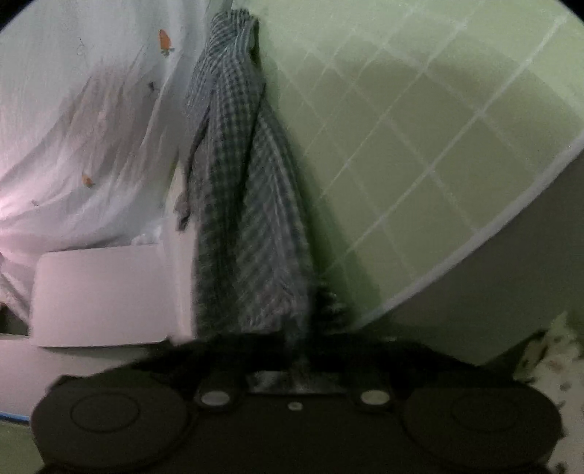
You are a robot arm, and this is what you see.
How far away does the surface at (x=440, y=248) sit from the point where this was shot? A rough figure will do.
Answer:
13 centimeters
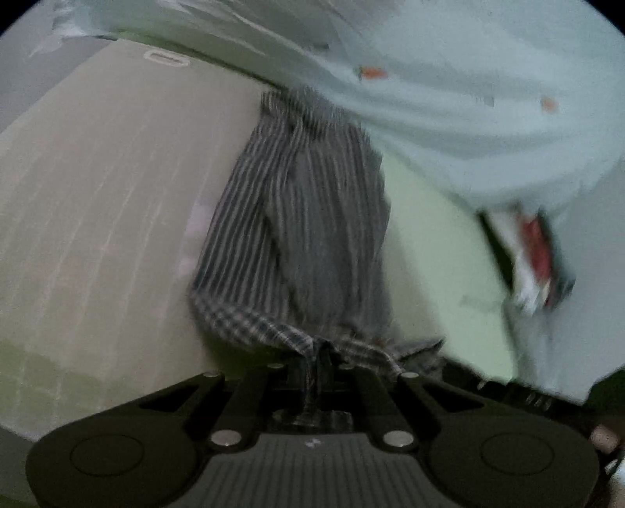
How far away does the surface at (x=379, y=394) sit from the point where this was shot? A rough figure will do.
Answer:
8 centimeters
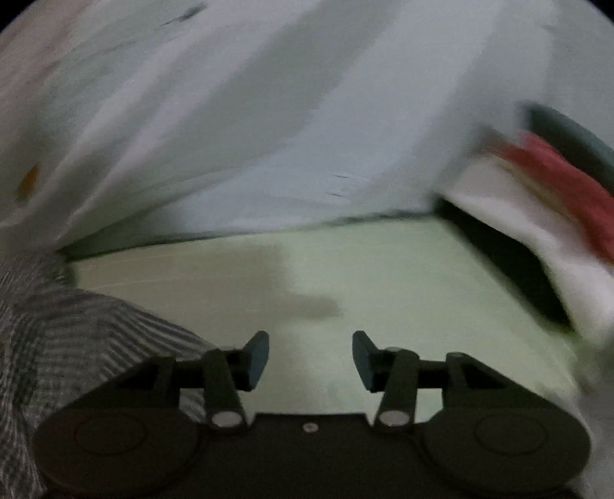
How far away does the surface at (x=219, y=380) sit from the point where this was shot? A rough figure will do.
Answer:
7 centimeters
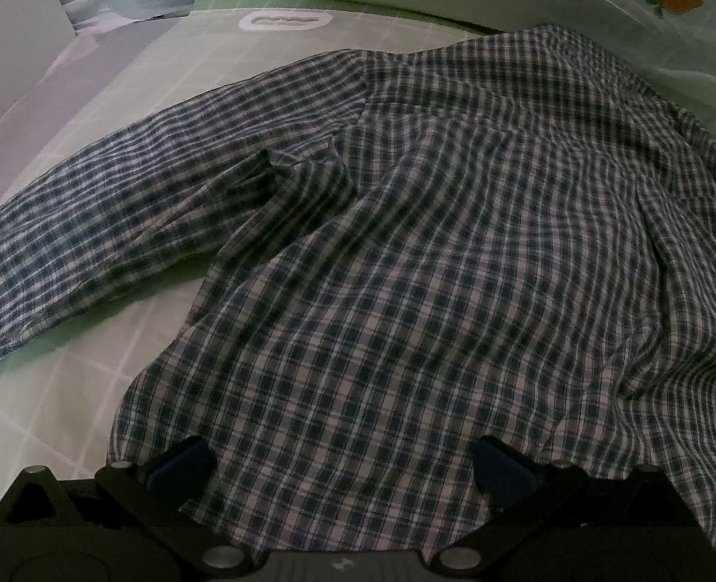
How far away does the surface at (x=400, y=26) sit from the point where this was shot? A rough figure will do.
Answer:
35 centimeters
